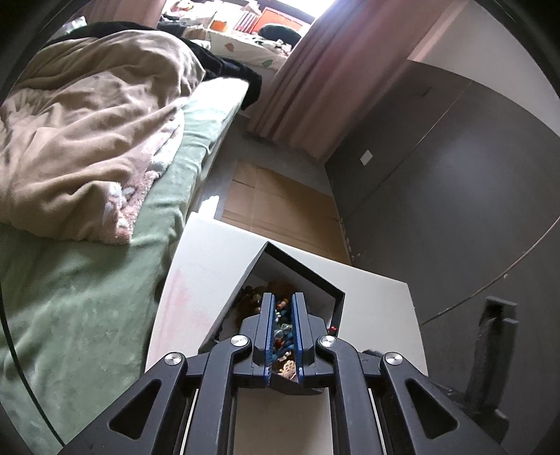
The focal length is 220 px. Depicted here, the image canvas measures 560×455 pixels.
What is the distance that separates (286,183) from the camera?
1.268 m

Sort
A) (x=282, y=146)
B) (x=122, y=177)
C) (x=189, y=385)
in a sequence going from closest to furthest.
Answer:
(x=189, y=385) → (x=122, y=177) → (x=282, y=146)

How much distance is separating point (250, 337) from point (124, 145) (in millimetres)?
312

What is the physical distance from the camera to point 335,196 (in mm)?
1425

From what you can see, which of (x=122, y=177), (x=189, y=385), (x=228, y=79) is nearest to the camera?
(x=189, y=385)

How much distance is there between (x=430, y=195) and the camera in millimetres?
740

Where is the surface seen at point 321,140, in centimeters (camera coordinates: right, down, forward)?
(29.3, -76.8, 146.3)

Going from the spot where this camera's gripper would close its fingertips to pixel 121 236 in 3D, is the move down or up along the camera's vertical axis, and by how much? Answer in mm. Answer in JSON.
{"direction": "up", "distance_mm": 42}

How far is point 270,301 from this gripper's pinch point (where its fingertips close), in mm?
21

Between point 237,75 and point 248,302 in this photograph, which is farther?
point 237,75

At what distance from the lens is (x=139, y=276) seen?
188 millimetres

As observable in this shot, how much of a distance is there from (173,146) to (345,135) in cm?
146.1

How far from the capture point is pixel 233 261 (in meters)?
0.249

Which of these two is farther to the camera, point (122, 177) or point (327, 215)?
point (327, 215)

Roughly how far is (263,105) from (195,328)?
1.446m

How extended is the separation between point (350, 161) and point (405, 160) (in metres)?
0.505

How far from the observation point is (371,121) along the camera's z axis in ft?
4.007

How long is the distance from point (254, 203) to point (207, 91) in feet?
1.902

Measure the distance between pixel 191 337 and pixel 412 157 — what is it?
3.711ft

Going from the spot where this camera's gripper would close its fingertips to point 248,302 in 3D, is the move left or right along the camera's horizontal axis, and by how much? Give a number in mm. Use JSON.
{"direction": "left", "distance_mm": 32}

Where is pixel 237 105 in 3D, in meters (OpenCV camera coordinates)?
(-0.168, -0.514, 0.675)

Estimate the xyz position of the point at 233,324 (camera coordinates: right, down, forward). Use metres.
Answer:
(-0.049, 0.081, 0.201)

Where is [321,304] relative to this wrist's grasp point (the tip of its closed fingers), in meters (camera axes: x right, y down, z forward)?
(0.046, 0.036, 0.110)

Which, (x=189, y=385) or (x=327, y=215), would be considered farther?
(x=327, y=215)

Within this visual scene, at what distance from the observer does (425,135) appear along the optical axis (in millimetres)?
796

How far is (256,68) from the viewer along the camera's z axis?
109.4 cm

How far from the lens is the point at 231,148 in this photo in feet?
4.029
